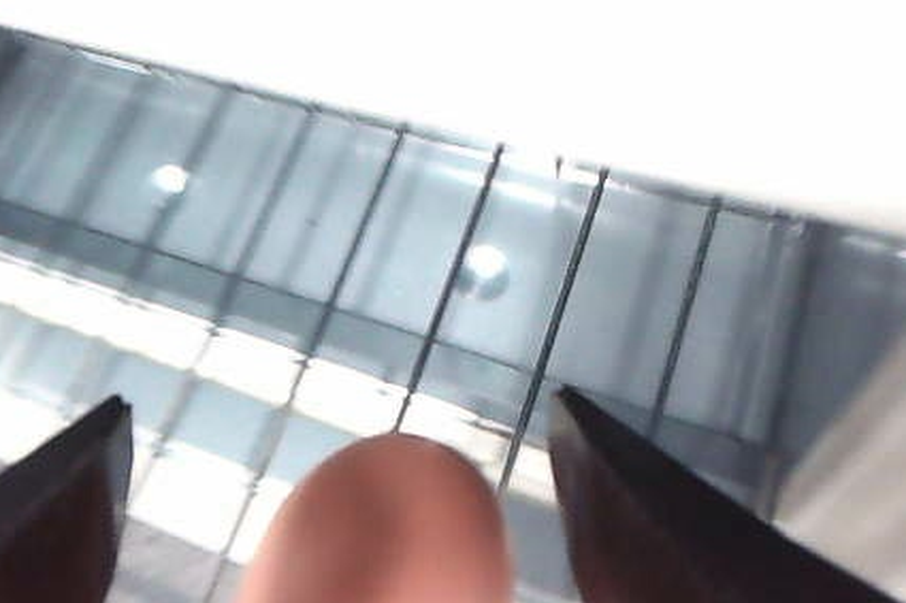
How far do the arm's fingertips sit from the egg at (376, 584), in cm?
Approx. 2.7 cm

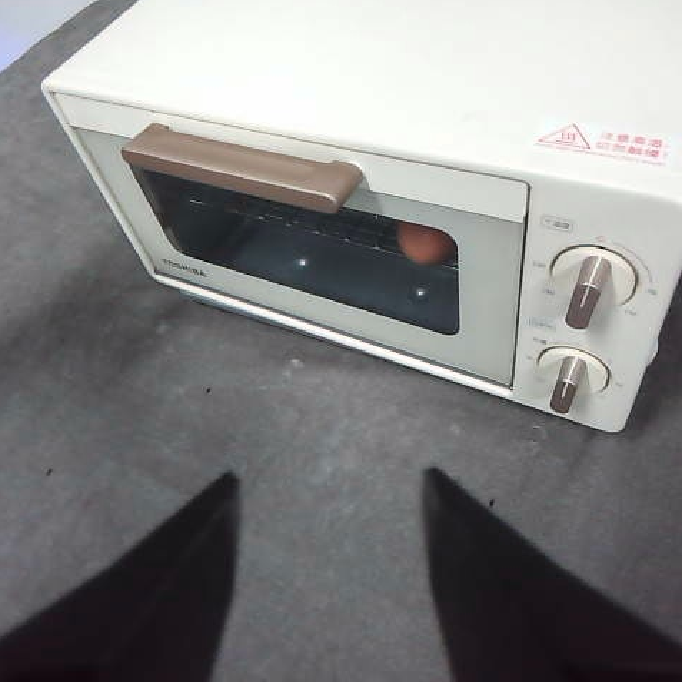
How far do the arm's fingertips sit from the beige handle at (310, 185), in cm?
Approx. 20.9 cm

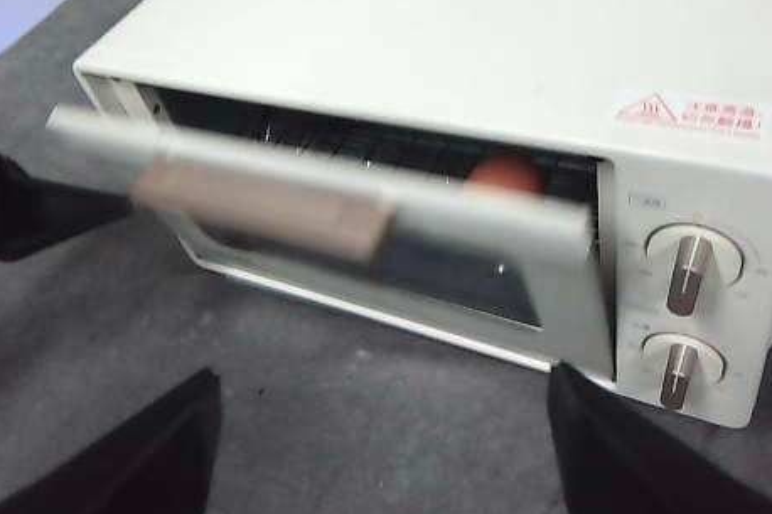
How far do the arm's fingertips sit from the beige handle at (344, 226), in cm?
Approx. 19.8 cm

